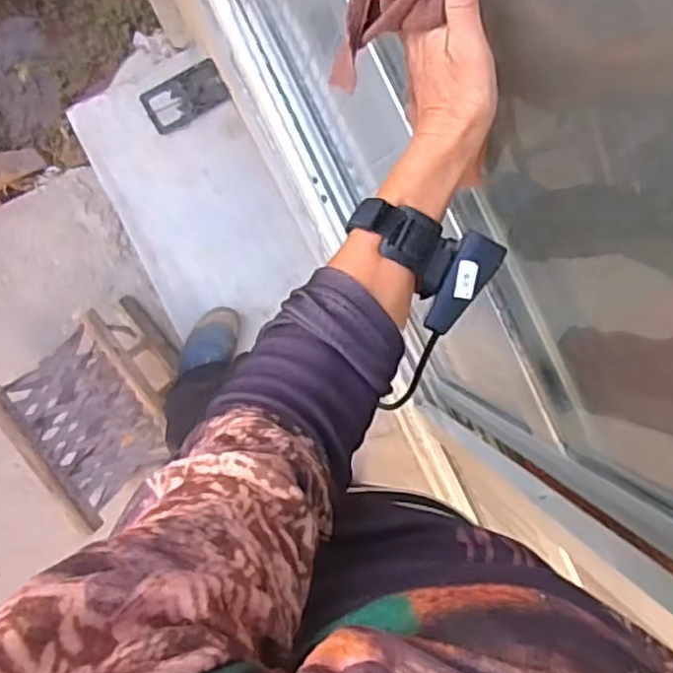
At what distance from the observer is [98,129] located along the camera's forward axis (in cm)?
125.6

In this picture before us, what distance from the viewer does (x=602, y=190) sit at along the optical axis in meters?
1.29

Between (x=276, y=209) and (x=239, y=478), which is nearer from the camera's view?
(x=239, y=478)

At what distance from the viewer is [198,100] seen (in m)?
1.27

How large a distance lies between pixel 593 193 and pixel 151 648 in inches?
50.41

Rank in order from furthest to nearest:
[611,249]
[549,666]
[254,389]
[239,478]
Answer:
[611,249] > [254,389] > [239,478] > [549,666]

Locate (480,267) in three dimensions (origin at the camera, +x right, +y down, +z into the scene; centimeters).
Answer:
(9.1, -4.4, 43.9)

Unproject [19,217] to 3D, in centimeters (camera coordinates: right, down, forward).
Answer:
(-67.1, -25.2, 139.9)

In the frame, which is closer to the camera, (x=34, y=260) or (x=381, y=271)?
(x=381, y=271)

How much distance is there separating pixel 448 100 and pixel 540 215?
3.333 ft

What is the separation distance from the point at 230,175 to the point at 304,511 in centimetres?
110.3

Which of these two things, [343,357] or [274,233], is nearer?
[343,357]

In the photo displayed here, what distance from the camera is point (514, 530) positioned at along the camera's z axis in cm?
108.2

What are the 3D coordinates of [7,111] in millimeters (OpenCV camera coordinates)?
(-706, -481, 1401)

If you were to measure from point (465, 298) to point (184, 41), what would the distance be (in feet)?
3.77

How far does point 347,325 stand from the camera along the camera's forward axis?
1.278ft

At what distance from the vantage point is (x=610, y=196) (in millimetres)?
1279

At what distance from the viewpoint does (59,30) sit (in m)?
1.39

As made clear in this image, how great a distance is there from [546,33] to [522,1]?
0.336 feet

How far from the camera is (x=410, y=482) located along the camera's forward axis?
4.528 ft

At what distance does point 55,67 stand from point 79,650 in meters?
1.48

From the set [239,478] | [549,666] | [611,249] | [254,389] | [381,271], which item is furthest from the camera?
[611,249]

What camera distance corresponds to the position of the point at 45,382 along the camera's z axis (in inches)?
46.96
